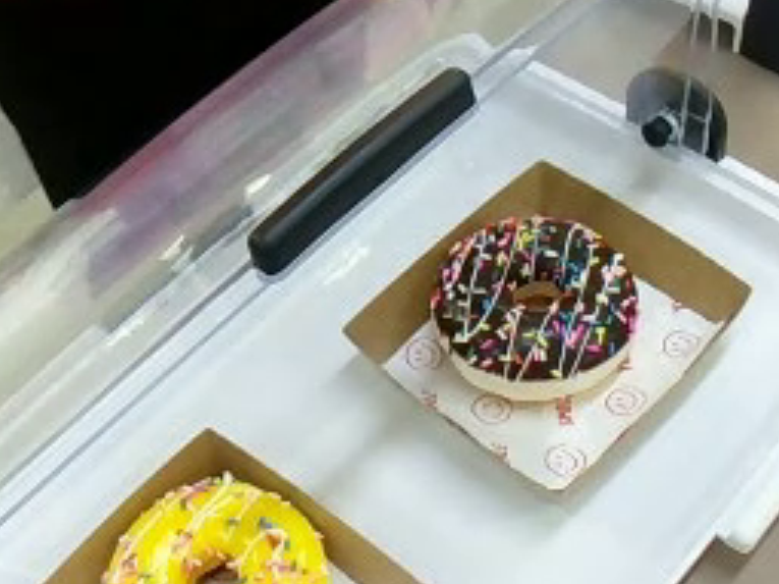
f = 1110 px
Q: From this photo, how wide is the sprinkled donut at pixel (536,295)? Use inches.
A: Approximately 3.6 in
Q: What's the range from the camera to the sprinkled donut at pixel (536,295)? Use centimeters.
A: Approximately 48.7 cm
